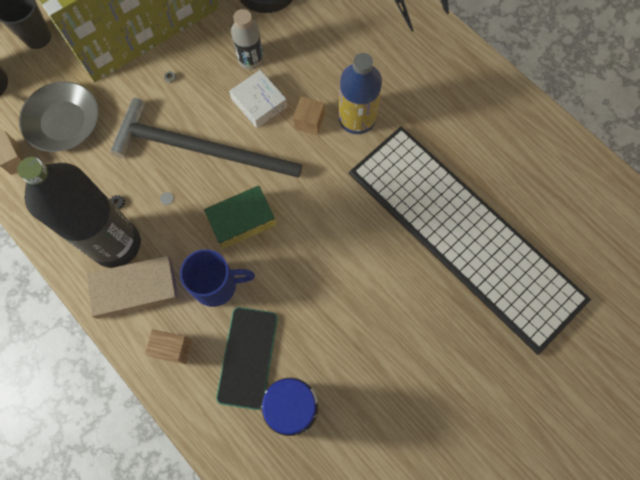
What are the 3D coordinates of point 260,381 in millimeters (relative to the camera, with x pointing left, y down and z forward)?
(94, 223, 949)

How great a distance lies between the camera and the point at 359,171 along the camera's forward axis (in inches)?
41.15

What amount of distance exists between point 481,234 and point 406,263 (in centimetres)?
13.5

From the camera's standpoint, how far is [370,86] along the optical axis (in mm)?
957

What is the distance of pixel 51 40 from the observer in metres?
1.150

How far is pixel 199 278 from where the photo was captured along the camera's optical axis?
1.004 meters

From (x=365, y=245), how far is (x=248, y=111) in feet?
1.038

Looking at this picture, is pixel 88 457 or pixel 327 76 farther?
pixel 88 457

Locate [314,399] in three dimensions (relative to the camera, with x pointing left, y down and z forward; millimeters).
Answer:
(8, 223, 843)

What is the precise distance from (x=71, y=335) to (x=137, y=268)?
72.4cm

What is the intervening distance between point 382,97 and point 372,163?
0.470ft

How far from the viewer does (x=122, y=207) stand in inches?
41.18

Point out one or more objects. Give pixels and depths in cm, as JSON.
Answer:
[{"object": "plate", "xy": [58, 116], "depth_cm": 109.7}, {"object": "mug", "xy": [210, 276], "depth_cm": 100.5}]

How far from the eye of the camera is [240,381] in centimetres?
94.9

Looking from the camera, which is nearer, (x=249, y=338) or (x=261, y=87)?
(x=249, y=338)

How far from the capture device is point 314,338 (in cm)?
97.6

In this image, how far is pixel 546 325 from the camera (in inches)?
37.90

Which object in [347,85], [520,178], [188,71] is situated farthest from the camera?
[188,71]
